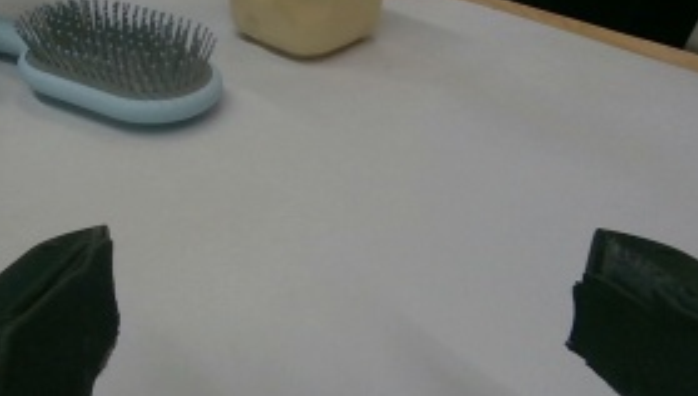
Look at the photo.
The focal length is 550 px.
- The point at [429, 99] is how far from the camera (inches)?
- 12.9 in.
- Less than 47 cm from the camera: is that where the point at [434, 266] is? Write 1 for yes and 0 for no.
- 1
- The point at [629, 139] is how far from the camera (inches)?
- 12.2 in.
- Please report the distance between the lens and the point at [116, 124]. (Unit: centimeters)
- 27.3 cm.
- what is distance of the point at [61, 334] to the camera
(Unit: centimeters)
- 6.7 cm.
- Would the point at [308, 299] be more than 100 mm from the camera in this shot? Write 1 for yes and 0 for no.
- 1
